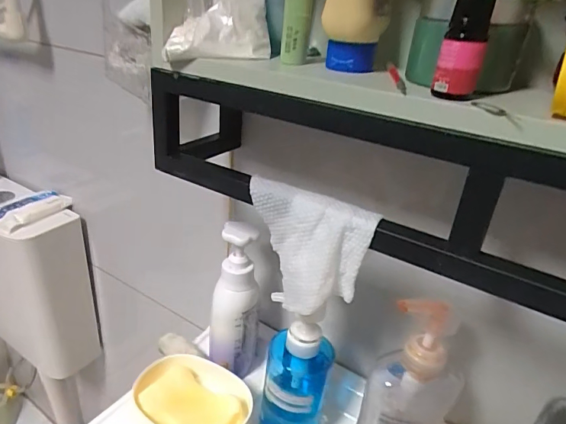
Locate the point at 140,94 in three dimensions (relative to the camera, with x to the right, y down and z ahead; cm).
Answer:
(-15.9, -13.1, 48.2)

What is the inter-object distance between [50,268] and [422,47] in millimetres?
739

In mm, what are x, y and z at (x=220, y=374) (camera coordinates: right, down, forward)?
(-78, 203, 530)

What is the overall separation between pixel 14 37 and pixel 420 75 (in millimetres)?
592

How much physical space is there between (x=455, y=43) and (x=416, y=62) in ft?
0.212

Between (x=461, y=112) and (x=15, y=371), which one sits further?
(x=15, y=371)

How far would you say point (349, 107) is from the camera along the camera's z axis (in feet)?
1.008

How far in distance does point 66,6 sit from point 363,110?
21.63 inches

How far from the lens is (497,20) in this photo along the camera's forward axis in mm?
280

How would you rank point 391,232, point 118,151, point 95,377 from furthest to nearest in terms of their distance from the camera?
point 95,377, point 118,151, point 391,232

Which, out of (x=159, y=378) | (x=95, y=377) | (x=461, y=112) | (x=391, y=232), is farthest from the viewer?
(x=95, y=377)

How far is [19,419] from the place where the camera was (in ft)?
4.561

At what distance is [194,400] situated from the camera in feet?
1.640

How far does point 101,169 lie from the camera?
880 mm

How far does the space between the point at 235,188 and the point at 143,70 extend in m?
0.195

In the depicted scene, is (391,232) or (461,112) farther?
(391,232)

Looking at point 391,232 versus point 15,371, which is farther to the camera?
point 15,371

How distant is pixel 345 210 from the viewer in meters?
0.344

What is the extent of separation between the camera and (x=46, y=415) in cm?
142.1

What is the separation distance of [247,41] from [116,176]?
58.7cm

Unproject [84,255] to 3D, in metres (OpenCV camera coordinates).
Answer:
(-0.384, 0.083, 0.814)

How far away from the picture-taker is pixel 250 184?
0.386m

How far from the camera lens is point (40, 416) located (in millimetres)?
1413
